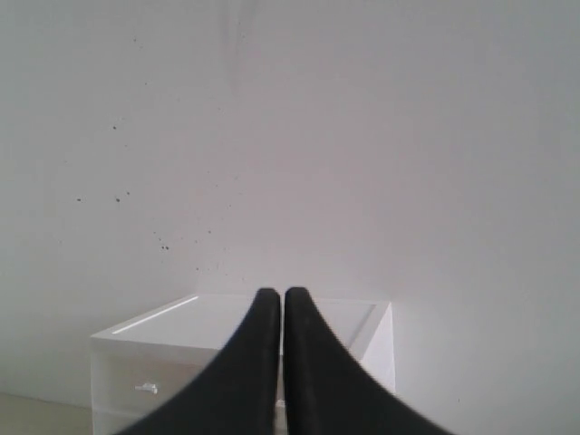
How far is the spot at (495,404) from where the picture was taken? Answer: around 64.4 centimetres
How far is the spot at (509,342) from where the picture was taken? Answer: around 62.9 centimetres
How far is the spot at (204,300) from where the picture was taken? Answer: around 75.9 centimetres
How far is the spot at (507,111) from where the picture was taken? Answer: around 60.3 centimetres
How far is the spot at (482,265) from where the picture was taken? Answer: around 63.1 centimetres
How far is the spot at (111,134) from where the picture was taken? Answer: around 83.0 centimetres
